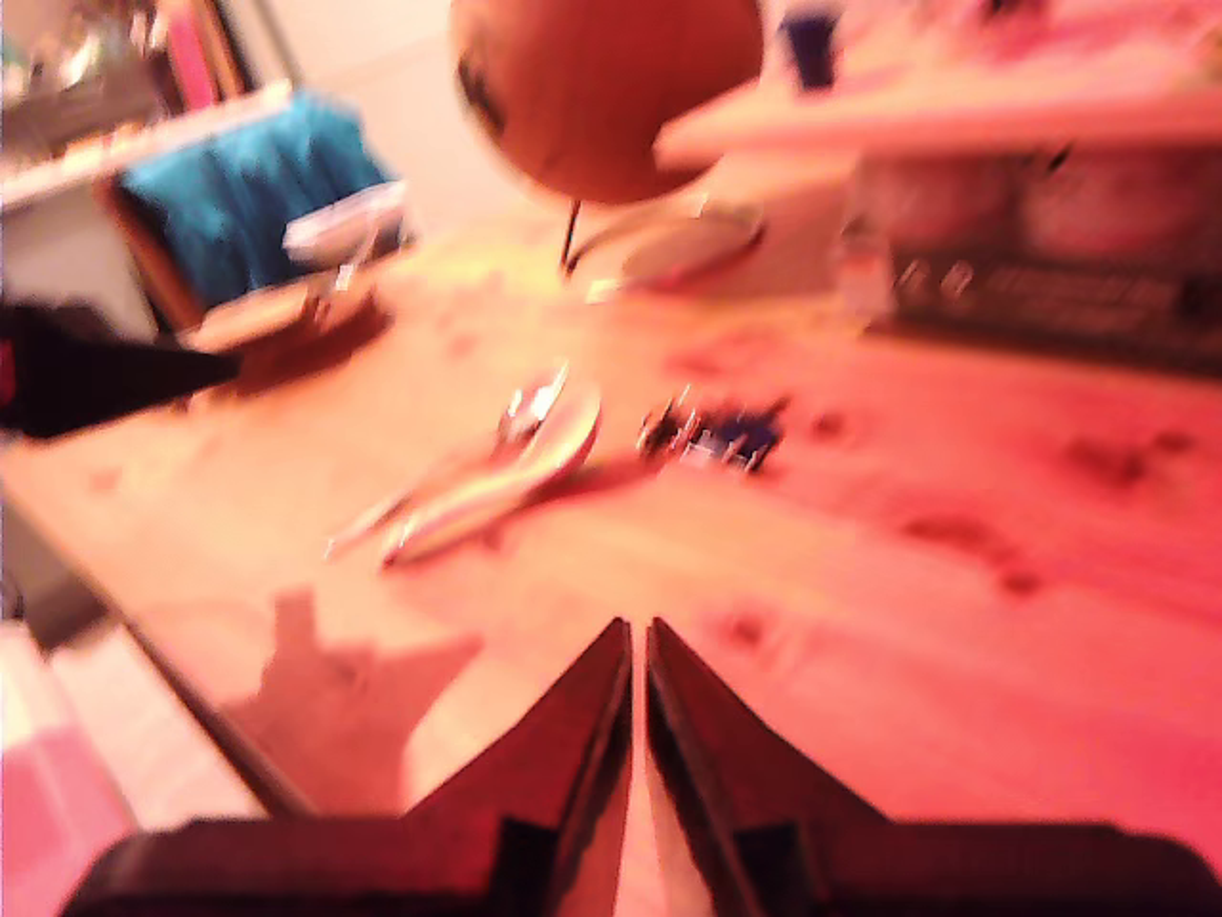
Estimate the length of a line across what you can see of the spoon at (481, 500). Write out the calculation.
Real size ~ 14.2 cm
Edges: (392, 564), (600, 415)
Size in the image = sqrt((600 - 392)**2 + (564 - 415)**2) = 256 px
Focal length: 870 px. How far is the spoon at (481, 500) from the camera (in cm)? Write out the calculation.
Depth = focal length * real size / size in the image = 870 * 14.2 / 256 = 48.3 cm
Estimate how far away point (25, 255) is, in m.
2.183
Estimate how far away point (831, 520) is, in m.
0.401
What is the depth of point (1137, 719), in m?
0.277
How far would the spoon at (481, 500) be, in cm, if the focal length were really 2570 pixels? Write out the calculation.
Depth = focal length * real size / size in the image = 2570 * 14.2 / 256 = 142.6 cm
